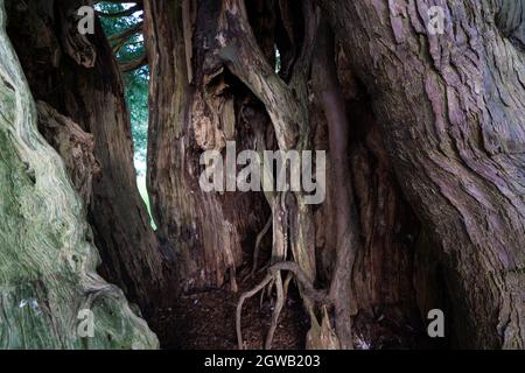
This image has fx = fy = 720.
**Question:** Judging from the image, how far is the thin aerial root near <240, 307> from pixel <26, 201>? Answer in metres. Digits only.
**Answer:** 0.94

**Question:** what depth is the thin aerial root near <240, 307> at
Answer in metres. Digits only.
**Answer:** 2.75

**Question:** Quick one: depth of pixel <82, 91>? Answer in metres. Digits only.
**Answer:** 2.94

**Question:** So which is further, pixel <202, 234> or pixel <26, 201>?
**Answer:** pixel <202, 234>

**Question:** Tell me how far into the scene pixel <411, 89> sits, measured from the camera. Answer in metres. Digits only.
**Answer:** 2.27

